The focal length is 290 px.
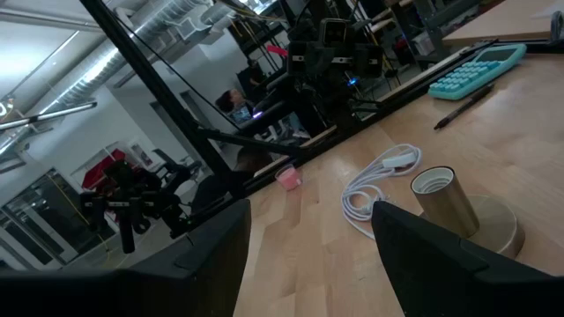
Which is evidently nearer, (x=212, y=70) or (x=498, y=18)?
(x=498, y=18)

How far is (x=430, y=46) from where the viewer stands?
262.8 centimetres

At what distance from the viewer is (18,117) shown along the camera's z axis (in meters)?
3.885

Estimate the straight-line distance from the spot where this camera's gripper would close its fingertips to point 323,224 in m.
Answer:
0.377

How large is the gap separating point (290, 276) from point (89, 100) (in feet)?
17.633

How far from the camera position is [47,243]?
468.4 cm

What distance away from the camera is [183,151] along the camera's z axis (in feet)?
16.944

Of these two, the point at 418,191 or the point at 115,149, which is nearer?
the point at 418,191

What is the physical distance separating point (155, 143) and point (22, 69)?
1.954 meters

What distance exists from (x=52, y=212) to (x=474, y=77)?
597.0 centimetres

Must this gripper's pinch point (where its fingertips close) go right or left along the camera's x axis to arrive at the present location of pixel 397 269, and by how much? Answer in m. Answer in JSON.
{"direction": "right", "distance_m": 0.024}

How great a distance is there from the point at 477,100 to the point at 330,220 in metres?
0.346

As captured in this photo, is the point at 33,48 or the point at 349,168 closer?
the point at 349,168

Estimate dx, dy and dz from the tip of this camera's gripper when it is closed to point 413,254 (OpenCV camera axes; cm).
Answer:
(2.4, 0.7, -3.3)

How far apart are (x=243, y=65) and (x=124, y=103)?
211.7 centimetres

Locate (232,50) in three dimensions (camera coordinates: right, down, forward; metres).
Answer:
(-0.832, -1.776, 4.638)

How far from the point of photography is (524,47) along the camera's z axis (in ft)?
1.727

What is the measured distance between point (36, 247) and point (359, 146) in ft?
19.527

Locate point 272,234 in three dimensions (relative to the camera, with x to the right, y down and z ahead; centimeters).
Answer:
(-2.0, 14.5, 55.3)

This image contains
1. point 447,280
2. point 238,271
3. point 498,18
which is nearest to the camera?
point 447,280

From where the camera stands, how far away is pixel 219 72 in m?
4.657

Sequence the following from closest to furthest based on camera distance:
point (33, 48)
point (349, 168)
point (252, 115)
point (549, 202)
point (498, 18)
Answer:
point (549, 202) < point (349, 168) < point (498, 18) < point (252, 115) < point (33, 48)

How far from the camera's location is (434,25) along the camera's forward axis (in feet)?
7.785

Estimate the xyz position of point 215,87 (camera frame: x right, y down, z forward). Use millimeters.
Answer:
(-1110, -1180, 4672)

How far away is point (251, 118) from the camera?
129.4 centimetres

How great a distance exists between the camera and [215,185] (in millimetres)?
908

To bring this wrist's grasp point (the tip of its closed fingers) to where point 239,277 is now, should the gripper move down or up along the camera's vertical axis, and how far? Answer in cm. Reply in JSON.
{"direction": "down", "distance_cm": 1.8}
